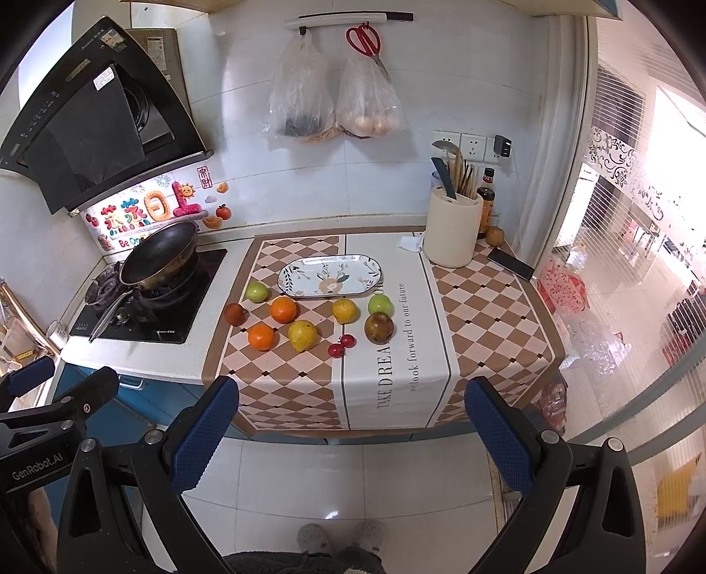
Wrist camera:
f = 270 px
From the camera's viewpoint, the farther of the spot at pixel [139, 240] and the spot at pixel [190, 130] is the spot at pixel [139, 240].
A straight line from the spot at pixel [503, 223] to the spot at pixel [371, 499] would be 49.5 in long.
The z-distance from the camera to the spot at pixel [546, 362] is 20.8 in.
Between the spot at pixel [457, 444] and the spot at pixel [452, 98], the greater distance from the camera belongs to the spot at pixel [457, 444].
From where the picture was taken, the spot at pixel [503, 223] is about 35.1 in away.
The distance from the camera to the spot at pixel [371, 499] is 37.4 in.
The vector from the spot at pixel [190, 130] to the spot at pixel [546, 362] has a length of 43.6 in.
